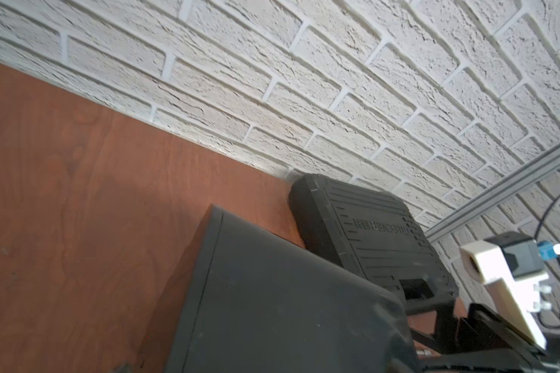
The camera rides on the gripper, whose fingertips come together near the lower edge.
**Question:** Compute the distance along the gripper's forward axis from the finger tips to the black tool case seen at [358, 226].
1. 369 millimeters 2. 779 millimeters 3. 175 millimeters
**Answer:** 1

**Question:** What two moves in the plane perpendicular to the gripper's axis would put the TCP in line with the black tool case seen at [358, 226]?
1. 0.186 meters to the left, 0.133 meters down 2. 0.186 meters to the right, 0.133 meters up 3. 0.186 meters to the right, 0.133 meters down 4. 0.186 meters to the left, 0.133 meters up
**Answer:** 3

